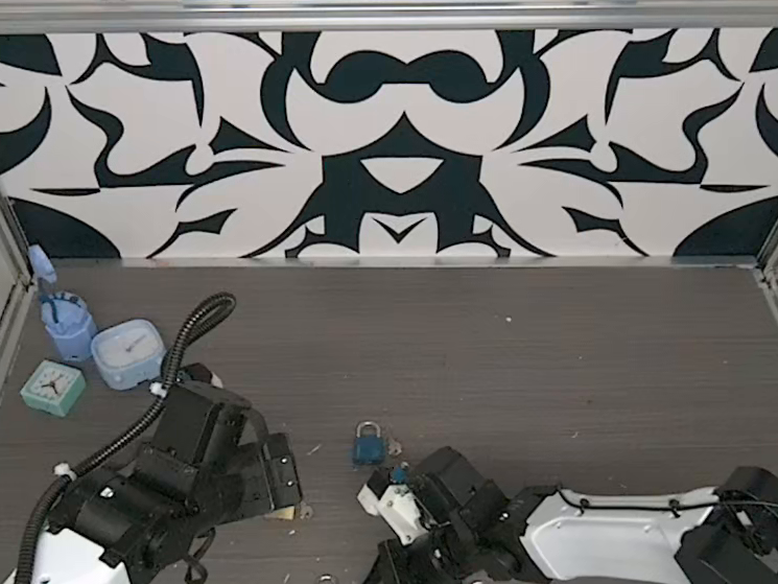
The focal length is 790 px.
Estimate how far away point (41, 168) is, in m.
1.144
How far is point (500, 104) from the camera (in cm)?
108.1
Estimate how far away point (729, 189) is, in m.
1.206
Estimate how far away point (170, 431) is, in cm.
59.5
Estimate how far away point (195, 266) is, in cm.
126.3
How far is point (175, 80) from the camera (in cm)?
104.2
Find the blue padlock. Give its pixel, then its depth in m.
(368, 450), 1.017 m
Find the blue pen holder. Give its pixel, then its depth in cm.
(70, 323), 106.1 cm
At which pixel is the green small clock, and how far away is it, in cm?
(52, 387), 105.7 cm
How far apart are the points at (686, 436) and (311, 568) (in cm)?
52.3
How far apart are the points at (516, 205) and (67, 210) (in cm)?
69.0
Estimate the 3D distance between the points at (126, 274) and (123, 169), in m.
0.198
